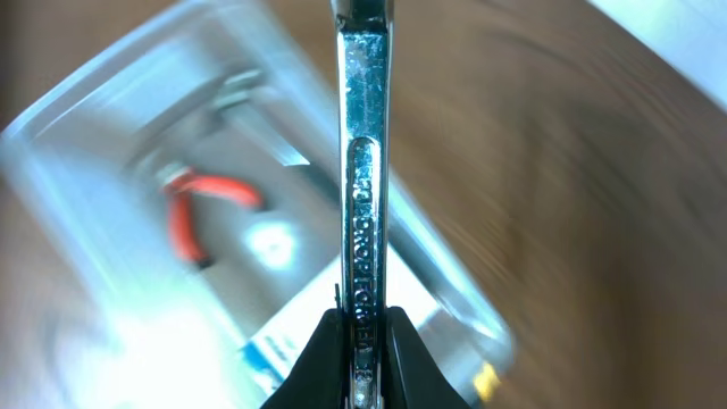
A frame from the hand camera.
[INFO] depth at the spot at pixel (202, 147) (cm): 34.2
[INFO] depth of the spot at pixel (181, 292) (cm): 32.5
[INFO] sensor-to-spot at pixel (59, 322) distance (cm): 32.0
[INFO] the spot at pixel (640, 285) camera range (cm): 33.1
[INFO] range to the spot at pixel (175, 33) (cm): 35.6
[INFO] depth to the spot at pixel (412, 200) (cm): 33.9
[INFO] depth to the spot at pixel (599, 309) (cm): 32.8
